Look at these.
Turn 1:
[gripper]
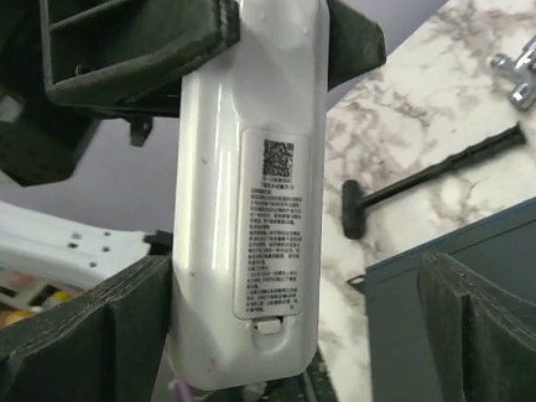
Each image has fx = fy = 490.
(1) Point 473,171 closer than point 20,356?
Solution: no
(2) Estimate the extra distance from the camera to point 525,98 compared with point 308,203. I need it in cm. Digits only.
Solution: 29.8
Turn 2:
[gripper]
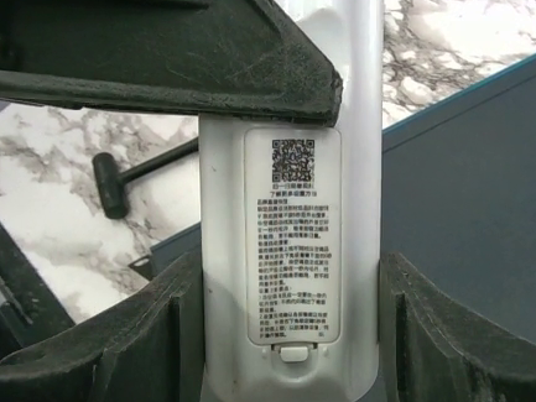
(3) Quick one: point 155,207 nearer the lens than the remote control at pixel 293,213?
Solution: no
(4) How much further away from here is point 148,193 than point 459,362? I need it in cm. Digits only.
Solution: 41.6
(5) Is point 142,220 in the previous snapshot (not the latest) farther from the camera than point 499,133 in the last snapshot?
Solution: yes
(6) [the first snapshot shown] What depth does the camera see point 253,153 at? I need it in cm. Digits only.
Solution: 13.6
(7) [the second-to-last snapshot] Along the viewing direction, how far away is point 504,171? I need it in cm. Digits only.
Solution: 42.8
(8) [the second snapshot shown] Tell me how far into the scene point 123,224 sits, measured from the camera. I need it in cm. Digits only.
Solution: 47.3
